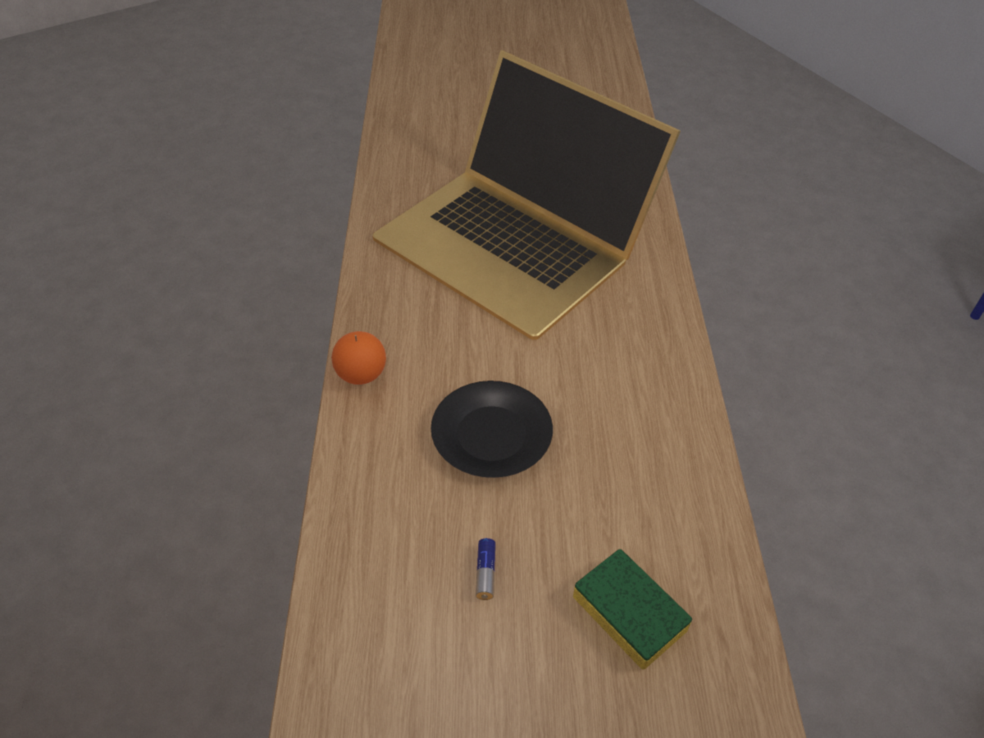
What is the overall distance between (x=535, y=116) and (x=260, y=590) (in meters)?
1.24

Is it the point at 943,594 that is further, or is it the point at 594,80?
the point at 943,594

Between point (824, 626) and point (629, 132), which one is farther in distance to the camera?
point (824, 626)

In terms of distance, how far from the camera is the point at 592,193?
4.553ft

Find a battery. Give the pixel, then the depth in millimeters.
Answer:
(485,569), 1003 millimeters

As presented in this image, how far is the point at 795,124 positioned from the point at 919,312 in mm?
1018

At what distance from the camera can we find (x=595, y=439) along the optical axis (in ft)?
3.80

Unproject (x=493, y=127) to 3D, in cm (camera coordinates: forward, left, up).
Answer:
(147.0, -0.2, 41.0)

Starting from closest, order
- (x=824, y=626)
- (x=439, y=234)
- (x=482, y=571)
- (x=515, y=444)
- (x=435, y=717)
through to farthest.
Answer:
(x=435, y=717)
(x=482, y=571)
(x=515, y=444)
(x=439, y=234)
(x=824, y=626)

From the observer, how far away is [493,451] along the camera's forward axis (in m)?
1.14

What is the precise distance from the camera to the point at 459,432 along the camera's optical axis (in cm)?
115.5

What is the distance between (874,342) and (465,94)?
1.51m

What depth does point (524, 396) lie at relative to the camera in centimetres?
118.5

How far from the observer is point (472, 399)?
118.5 cm

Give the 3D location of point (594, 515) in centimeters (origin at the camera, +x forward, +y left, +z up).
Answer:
(107.8, -12.8, -18.2)

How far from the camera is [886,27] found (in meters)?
3.19

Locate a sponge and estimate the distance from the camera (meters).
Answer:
(631, 608), 0.963 meters

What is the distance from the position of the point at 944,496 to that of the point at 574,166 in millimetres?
1437

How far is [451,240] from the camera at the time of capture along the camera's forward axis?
1403 mm
